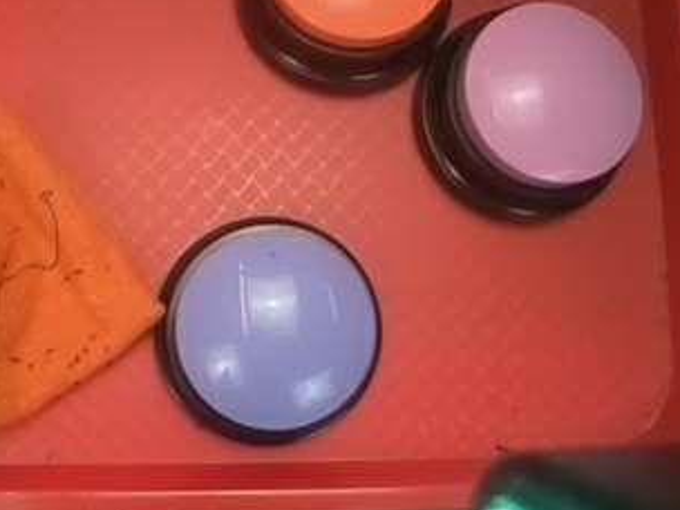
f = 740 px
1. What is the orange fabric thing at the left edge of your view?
An orange cloth
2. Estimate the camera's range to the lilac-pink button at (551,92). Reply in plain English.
From the viewpoint of this photo, the lilac-pink button at (551,92) is 0.311 m away.
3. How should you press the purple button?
Push straight down on the middle of its domed top, gently enough that it doesn't slide or tip.
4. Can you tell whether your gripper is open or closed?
No, not enough of my gripper is in view to tell whether it's open or closed.
